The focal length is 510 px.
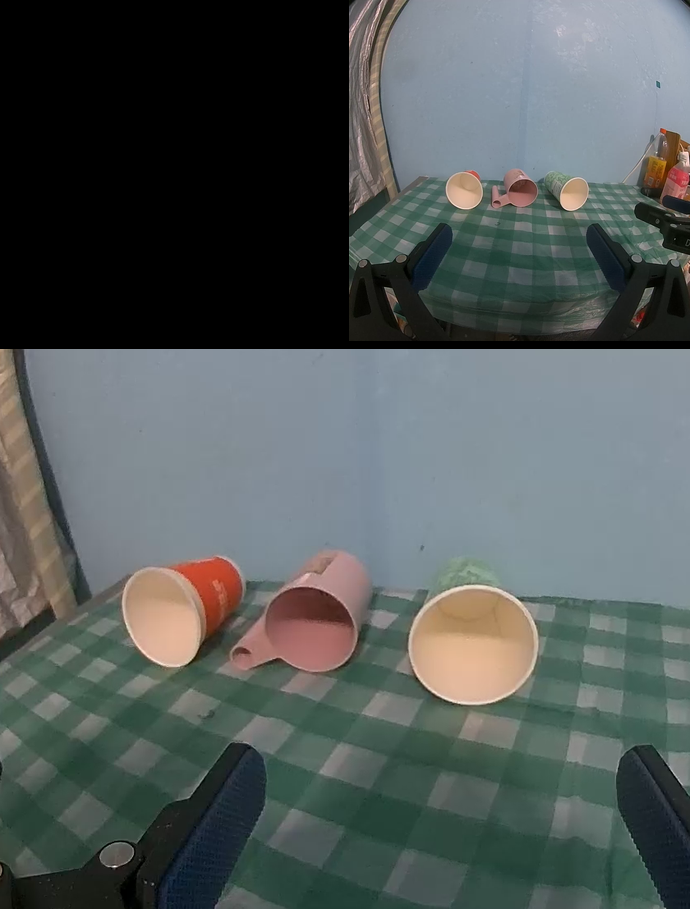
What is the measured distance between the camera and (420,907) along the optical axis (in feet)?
0.69

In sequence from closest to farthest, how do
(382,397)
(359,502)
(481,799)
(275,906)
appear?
1. (275,906)
2. (481,799)
3. (382,397)
4. (359,502)

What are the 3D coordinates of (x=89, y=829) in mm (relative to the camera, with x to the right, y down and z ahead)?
(-164, 121, 270)

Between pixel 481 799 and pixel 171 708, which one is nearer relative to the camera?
pixel 481 799

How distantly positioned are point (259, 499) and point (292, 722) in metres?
0.28

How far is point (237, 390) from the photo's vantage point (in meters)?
0.48

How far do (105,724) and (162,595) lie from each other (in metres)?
0.13

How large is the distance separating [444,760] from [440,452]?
28.0 cm

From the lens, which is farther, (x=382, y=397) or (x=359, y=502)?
(x=359, y=502)

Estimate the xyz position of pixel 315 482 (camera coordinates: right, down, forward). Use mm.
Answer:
(-33, -146, 500)

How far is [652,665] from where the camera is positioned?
0.35 meters

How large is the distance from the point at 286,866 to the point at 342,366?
0.41 m

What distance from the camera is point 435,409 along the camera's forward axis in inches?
16.51

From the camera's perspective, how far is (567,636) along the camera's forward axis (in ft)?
1.32

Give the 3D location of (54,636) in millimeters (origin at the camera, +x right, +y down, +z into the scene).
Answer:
(-333, 10, 510)

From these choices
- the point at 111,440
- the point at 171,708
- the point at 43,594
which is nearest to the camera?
the point at 171,708

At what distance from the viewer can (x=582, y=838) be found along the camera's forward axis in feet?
0.74

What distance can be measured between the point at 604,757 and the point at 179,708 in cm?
30.0

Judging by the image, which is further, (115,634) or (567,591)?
(115,634)

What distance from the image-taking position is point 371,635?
44.0 centimetres

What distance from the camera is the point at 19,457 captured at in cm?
58.2

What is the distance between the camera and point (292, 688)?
0.38 metres

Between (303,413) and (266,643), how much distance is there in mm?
231
